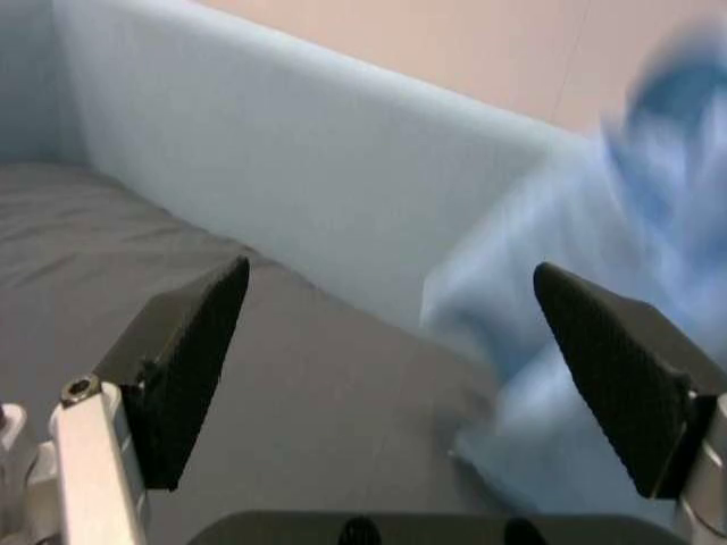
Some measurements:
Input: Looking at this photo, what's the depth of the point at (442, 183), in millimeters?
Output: approx. 695 mm
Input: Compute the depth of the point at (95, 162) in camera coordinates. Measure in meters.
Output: approx. 0.970 m
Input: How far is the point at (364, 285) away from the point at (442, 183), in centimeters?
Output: approx. 23.1 cm
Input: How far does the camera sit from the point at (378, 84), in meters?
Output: approx. 0.702 m
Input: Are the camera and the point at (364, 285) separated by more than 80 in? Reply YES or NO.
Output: NO
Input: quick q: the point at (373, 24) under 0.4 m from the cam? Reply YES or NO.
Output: NO
